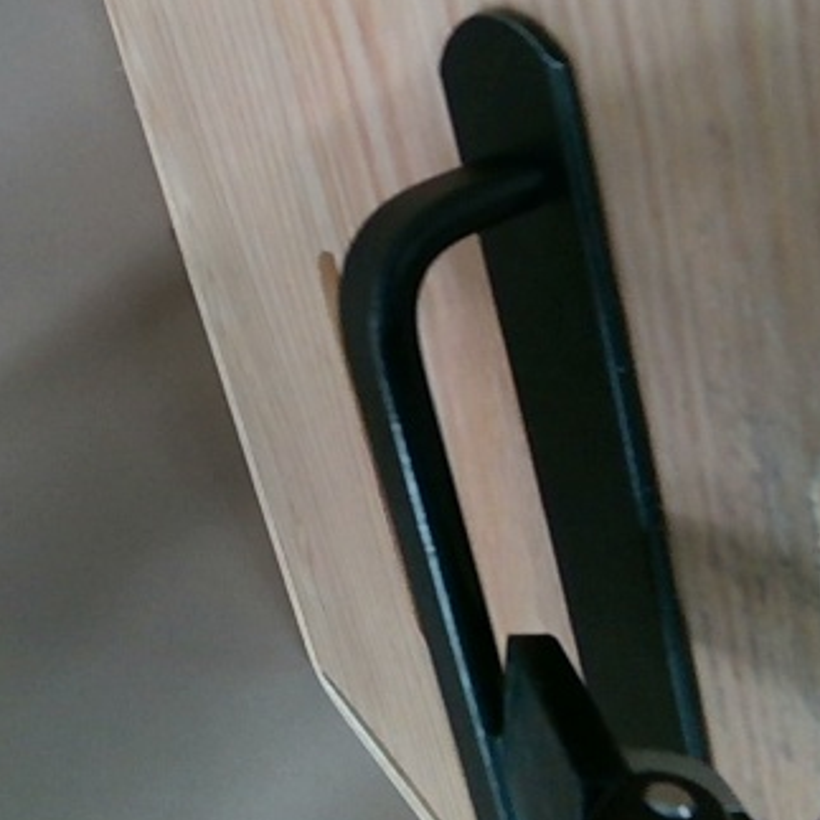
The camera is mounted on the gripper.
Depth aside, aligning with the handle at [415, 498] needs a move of 3.1 centimeters right and 2.5 centimeters up.
